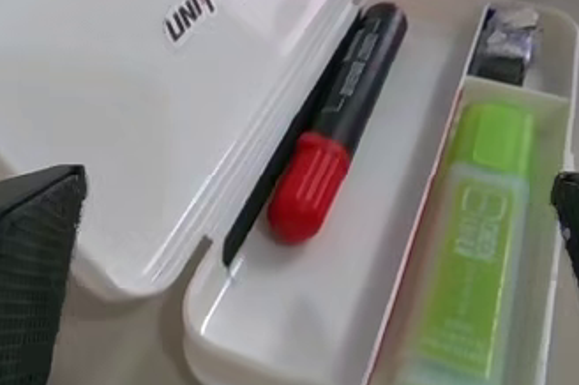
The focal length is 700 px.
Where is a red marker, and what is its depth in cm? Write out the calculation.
Position in the image: (330, 147)
Edges: (316, 112), (361, 133)
Apparent size = sqrt((361 - 316)^2 + (133 - 112)^2) = 50 px
True size ≈ 1.6 cm
Depth = focal length * true size / apparent size = 700 * 1.6 / 50 = 22.4 cm
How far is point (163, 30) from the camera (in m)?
0.194
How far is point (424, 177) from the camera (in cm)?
23.2
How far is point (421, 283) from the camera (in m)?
0.194
